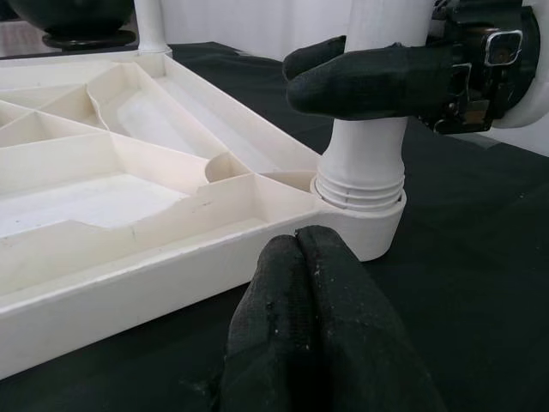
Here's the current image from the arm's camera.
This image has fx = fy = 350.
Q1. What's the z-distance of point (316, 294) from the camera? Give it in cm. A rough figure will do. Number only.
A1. 7

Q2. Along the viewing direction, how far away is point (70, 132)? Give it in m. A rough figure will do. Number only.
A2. 0.24

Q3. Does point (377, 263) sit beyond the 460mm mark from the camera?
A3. nope

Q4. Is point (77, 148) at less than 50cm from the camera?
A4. yep

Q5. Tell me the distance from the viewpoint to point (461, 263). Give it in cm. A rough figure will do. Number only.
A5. 19

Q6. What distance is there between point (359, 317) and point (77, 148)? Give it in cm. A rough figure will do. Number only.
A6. 21

